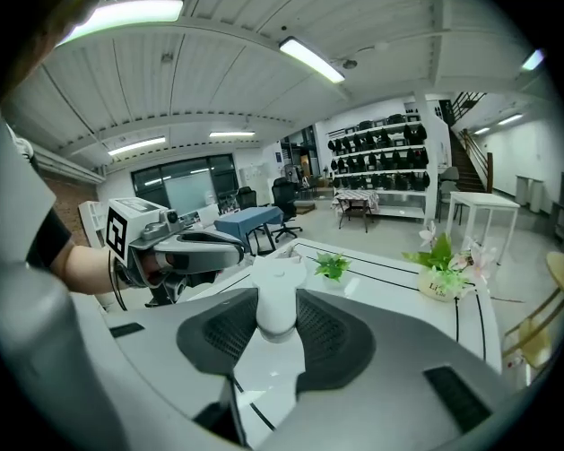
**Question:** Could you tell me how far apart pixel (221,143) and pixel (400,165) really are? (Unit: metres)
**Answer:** roughly 5.1 m

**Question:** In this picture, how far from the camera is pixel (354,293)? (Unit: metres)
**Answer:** roughly 0.3 m

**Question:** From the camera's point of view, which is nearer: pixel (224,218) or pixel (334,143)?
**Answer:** pixel (224,218)

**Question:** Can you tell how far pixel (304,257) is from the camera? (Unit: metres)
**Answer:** roughly 0.5 m

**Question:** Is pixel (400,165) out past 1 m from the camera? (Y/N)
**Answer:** Y

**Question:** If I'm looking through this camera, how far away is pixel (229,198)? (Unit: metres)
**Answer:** roughly 4.9 m

